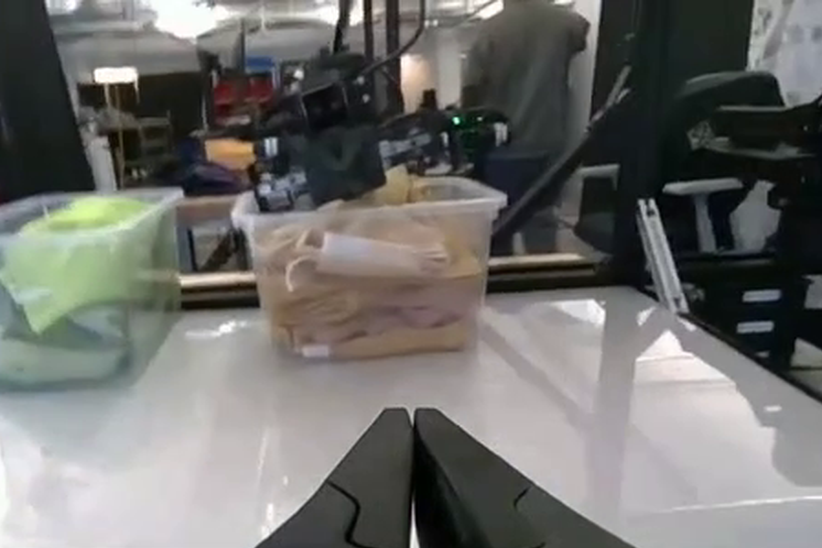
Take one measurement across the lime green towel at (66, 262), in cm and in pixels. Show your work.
Real size ≈ 15.2 cm
Endpoints: (3, 286), (156, 230)
Apparent size = √((156 − 3)² + (286 − 230)²) = 163 px
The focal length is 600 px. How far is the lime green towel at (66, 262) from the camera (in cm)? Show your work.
Distance from the camera = focal length × real size ÷ apparent size = 600 × 15.2 ÷ 163 = 56.0 cm
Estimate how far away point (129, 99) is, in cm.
387.5
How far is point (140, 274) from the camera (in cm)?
58.4
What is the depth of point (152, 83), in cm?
384.4
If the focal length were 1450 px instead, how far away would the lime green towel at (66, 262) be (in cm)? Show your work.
Distance from the camera = focal length × real size ÷ apparent size = 1450 × 15.2 ÷ 163 = 135.2 cm
